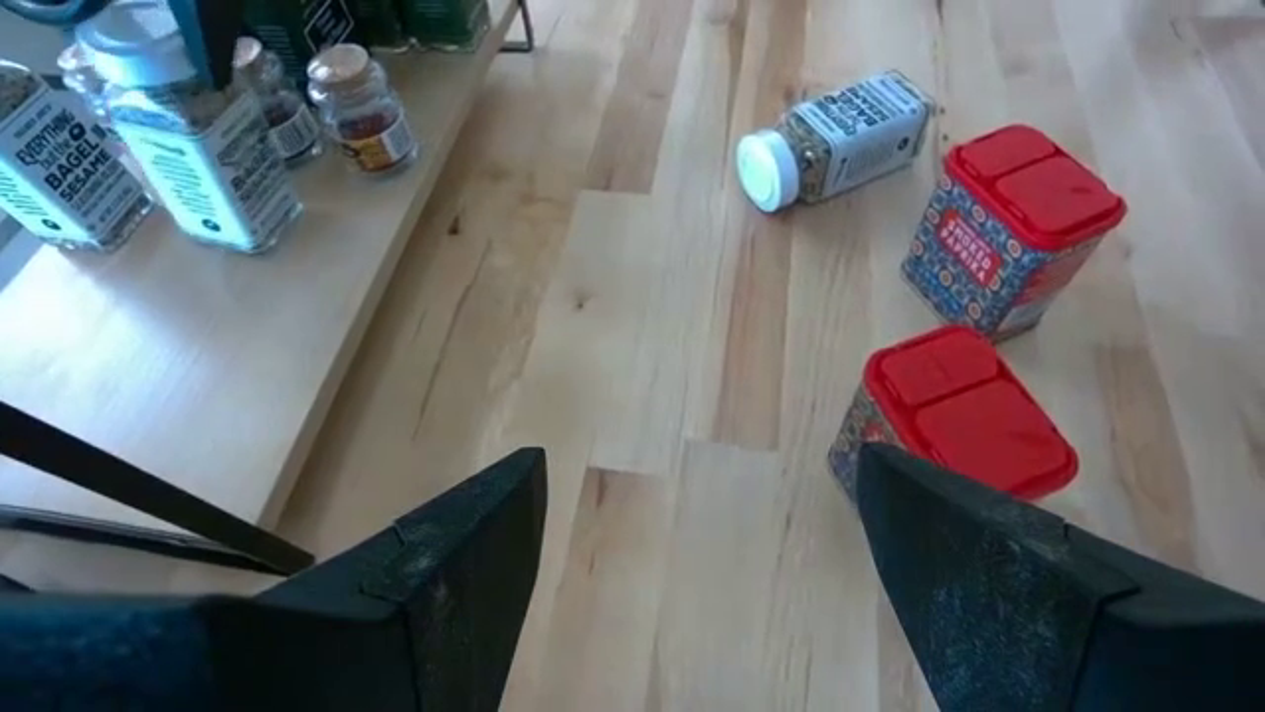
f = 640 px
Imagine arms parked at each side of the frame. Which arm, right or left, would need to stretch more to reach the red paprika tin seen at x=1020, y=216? Left.
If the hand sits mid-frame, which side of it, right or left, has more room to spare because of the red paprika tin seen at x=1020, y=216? Left.
